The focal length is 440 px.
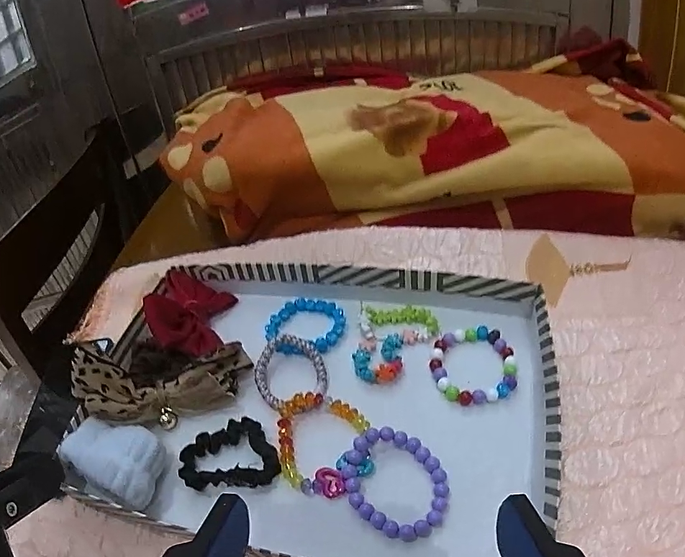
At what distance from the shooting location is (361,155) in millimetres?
385

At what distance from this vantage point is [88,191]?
1.884 feet

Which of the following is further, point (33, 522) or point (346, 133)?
point (346, 133)

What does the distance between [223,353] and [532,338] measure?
0.225 metres

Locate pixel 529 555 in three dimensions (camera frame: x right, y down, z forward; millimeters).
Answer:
(43, 60, 79)

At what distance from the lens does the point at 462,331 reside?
32.0 cm

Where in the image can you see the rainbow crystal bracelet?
(319,440)

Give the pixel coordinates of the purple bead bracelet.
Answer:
[404, 482]

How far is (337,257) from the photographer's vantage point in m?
0.389

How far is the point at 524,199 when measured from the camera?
0.399 metres

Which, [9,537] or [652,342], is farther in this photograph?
[652,342]

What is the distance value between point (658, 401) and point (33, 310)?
0.635m

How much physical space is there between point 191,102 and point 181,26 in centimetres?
13.4

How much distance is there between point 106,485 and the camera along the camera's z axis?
0.734 feet

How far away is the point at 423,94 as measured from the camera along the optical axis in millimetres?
482

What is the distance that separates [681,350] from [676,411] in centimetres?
6.8

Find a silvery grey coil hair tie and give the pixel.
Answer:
(289, 371)

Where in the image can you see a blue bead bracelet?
[305,321]

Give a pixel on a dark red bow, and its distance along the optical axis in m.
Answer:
(182, 317), 0.339 m

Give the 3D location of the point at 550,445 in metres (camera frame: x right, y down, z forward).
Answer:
(0.119, 0.090, 0.220)

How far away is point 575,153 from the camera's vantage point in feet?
1.155

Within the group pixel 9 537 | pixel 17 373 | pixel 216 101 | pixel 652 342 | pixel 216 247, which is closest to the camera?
pixel 9 537

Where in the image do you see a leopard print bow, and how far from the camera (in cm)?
(139,393), 28.8 cm
